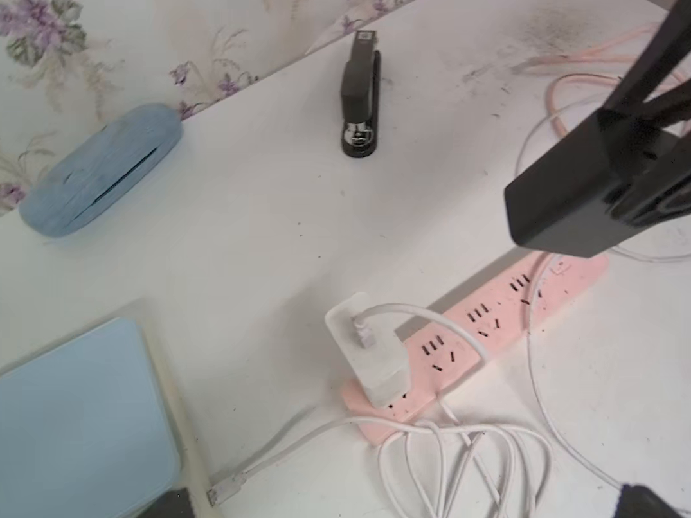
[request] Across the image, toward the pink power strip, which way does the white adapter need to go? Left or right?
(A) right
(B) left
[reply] A
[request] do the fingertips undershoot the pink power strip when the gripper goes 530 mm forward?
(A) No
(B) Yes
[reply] A
